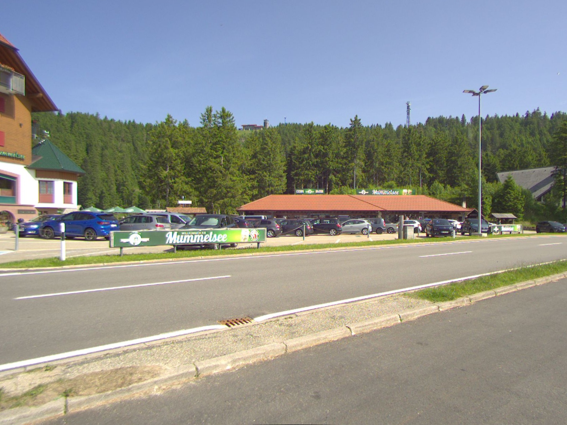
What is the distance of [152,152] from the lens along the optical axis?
209ft

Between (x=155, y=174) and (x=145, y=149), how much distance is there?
434 cm

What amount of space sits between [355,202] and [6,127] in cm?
4729

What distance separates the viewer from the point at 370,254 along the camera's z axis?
42.0 ft

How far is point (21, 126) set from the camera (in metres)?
33.8

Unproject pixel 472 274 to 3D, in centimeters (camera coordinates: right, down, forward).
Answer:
(429, 136, 776)

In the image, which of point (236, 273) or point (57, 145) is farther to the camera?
point (57, 145)

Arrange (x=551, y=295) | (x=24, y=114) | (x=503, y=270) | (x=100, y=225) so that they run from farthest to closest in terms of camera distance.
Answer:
(x=24, y=114)
(x=100, y=225)
(x=503, y=270)
(x=551, y=295)

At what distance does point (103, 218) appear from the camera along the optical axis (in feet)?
67.1

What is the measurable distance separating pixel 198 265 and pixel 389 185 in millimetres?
71308

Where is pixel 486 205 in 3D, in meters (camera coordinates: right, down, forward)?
(38.60, -1.28, 65.04)

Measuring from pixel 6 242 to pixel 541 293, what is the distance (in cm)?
2049

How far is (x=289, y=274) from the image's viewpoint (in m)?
8.30

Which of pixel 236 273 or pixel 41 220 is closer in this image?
pixel 236 273

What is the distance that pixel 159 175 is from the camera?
5988 centimetres

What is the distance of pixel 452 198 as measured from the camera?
69156 mm

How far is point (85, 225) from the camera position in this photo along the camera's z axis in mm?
20469

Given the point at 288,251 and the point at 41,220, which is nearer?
the point at 288,251

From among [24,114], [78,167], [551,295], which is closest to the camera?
[551,295]

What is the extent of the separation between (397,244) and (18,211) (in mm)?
34869

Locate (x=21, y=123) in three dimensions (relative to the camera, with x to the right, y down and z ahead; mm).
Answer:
(-24619, -8009, 33763)

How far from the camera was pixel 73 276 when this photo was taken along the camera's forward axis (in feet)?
26.5

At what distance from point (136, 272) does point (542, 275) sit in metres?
9.87
